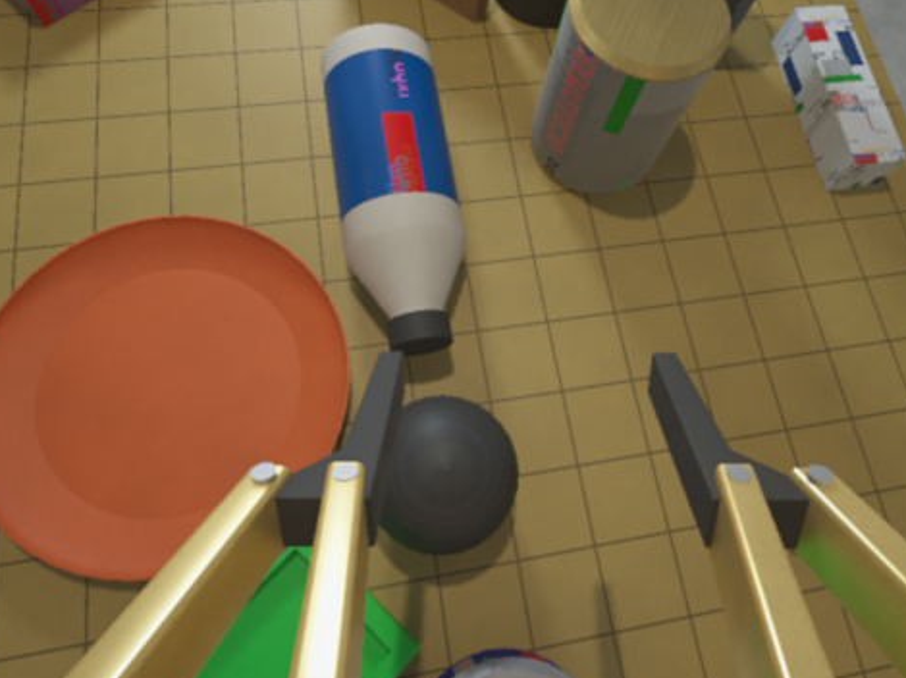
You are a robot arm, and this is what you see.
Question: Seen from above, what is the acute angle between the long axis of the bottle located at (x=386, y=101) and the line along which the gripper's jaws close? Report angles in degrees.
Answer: about 79 deg

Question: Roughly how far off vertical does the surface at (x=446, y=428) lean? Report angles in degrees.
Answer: about 63 deg

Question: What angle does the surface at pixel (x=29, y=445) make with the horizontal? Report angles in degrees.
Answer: about 16 deg

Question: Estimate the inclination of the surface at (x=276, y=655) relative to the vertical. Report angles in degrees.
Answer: about 90 deg

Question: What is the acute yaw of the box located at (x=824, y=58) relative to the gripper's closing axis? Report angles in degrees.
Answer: about 81 deg

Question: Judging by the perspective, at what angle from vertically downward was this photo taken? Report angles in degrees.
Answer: about 17 deg

